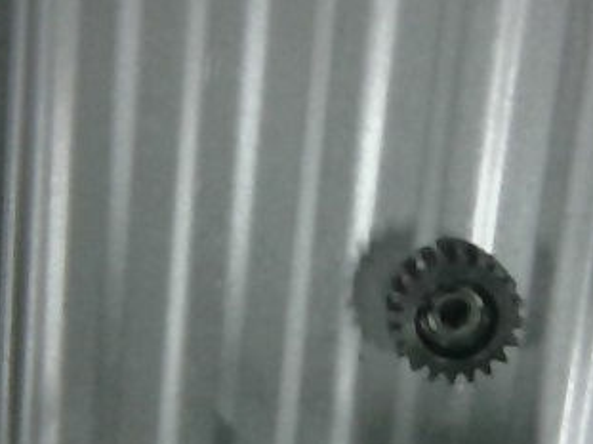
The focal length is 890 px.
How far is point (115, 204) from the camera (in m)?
0.147
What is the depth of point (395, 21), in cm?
14.1
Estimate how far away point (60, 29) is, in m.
0.141
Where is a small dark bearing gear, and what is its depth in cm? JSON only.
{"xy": [450, 300], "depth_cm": 14.0}
